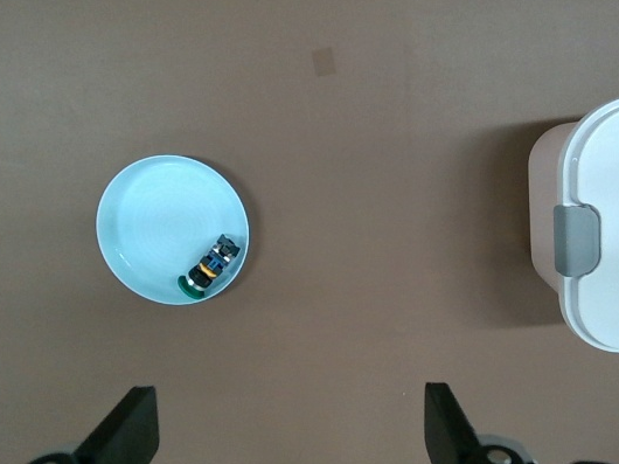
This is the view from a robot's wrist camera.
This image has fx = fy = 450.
Sideways adjustment for the switch at (213, 265)?
A) left: 11.9 centimeters
B) right: 11.9 centimeters
A
Where do I need to move, side to side and up and down, to be pointing at the plate at (155, 216)?
A) right: 19.7 centimeters, down: 3.3 centimeters
B) left: 19.7 centimeters, up: 3.3 centimeters
C) right: 19.7 centimeters, up: 3.3 centimeters
D) left: 19.7 centimeters, down: 3.3 centimeters
B
How far ahead of the fingertips is the plate at (155, 216), measured along the gripper's pointing direction?
A) 40.1 centimeters
B) 19.8 centimeters
A
